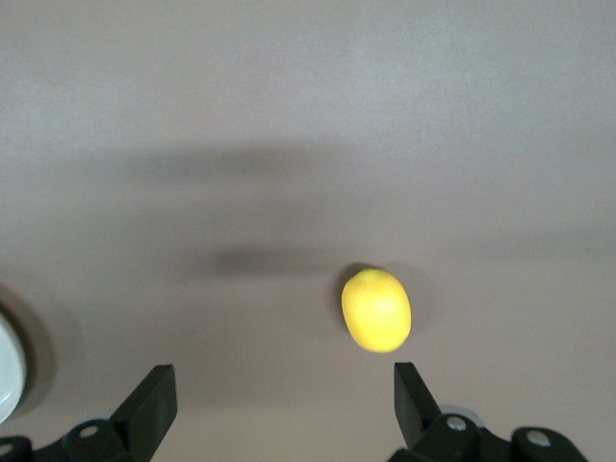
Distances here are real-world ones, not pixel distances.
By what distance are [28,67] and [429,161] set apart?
36.4 centimetres

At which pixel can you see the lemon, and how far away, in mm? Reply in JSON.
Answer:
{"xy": [376, 311], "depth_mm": 317}

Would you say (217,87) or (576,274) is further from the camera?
(576,274)

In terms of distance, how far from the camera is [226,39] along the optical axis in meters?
0.312

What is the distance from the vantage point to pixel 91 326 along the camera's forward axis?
1.290 ft

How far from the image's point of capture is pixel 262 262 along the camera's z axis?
1.198ft

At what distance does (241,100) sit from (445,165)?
7.45 inches

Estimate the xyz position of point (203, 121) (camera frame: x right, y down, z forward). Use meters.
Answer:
(-0.095, -0.099, 0.331)

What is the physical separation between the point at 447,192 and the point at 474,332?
14.9 cm

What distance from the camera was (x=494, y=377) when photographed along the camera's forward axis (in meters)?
0.388

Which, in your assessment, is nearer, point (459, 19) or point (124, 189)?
point (459, 19)

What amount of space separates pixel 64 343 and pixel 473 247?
437 mm

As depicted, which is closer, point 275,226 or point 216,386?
point 275,226

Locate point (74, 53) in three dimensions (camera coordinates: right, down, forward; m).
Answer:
(-0.205, -0.156, 0.320)

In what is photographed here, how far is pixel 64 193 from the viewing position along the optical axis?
1.164 feet

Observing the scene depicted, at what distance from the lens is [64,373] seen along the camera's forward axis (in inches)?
16.16

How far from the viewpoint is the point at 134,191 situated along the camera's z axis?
35.1cm

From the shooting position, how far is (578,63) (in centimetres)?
30.4
